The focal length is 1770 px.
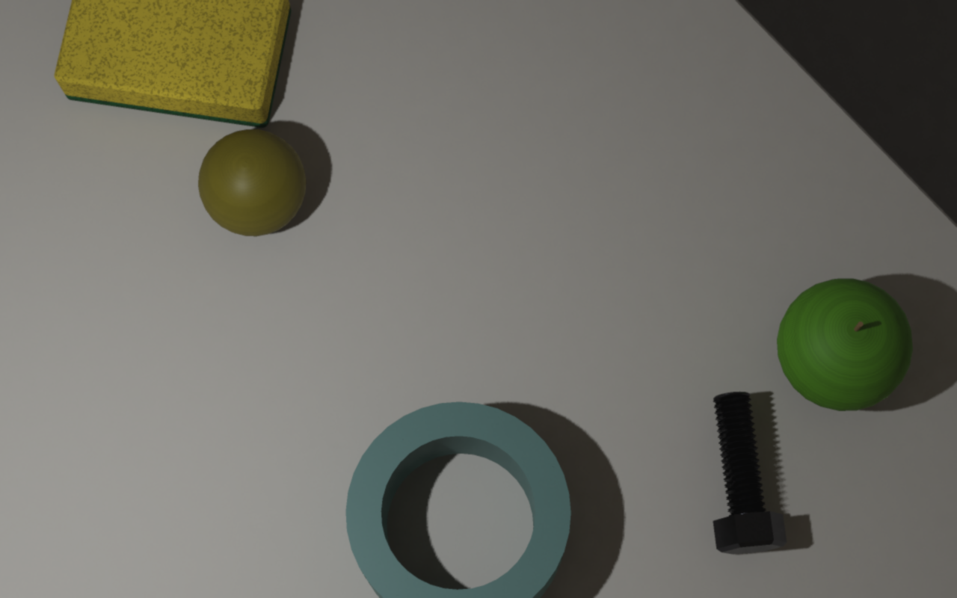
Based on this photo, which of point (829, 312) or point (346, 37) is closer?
point (829, 312)

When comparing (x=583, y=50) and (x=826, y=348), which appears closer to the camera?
(x=826, y=348)

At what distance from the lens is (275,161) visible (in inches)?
36.09

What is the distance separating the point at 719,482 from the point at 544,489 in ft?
0.344

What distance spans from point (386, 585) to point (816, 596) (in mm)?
223

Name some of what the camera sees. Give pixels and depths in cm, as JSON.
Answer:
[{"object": "ball", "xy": [252, 182], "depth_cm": 91.1}]

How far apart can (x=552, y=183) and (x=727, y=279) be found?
4.26 inches

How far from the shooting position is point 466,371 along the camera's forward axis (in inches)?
36.99

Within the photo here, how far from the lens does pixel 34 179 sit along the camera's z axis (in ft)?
3.184

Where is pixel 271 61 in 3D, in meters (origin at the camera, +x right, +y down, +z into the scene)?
(-0.112, -0.128, 0.957)

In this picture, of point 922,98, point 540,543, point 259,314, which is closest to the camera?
point 540,543

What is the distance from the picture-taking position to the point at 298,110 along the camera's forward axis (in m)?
0.980

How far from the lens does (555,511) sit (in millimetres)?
871

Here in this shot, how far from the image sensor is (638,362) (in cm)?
94.0

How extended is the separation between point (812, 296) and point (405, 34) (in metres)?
0.274

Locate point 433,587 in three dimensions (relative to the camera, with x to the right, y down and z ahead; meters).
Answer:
(-0.022, 0.141, 0.862)

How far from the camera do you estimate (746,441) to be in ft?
2.972

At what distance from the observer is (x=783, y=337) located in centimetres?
90.1
